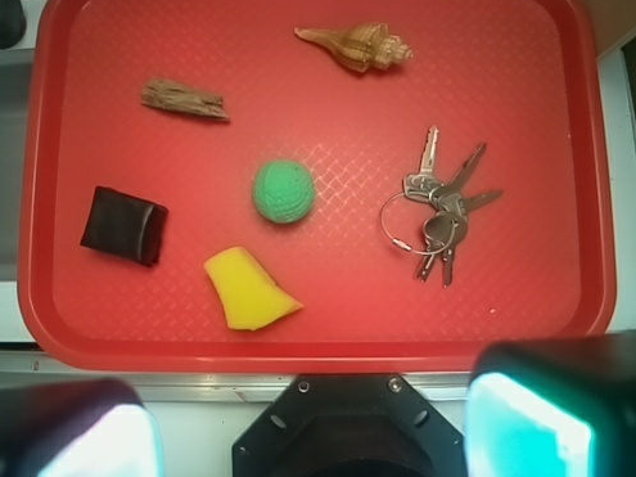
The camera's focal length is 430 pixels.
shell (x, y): 362,46
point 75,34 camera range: 30.6cm
